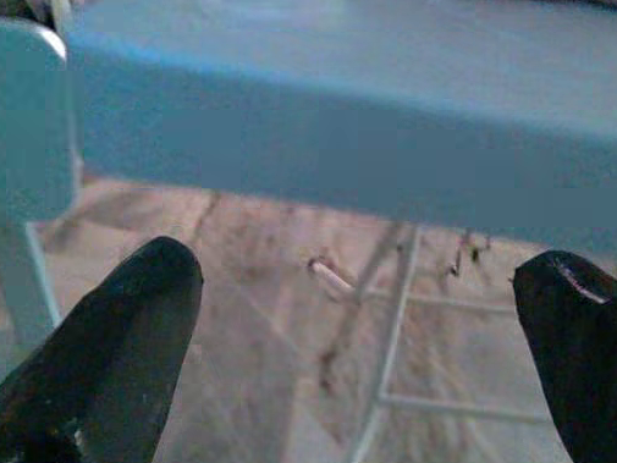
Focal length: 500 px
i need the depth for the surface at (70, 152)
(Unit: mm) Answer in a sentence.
The range from the camera to the surface at (70, 152) is 462 mm.

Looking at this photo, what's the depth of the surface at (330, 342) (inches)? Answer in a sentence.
The range from the camera to the surface at (330, 342) is 39 in.

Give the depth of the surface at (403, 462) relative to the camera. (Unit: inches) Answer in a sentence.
The z-distance from the camera to the surface at (403, 462) is 32 in.

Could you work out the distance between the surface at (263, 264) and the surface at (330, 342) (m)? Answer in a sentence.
The Euclidean distance from the surface at (263, 264) to the surface at (330, 342) measures 0.25 m.

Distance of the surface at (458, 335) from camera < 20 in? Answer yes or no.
No

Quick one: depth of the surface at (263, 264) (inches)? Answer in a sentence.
The surface at (263, 264) lies at roughly 44 in from the camera.

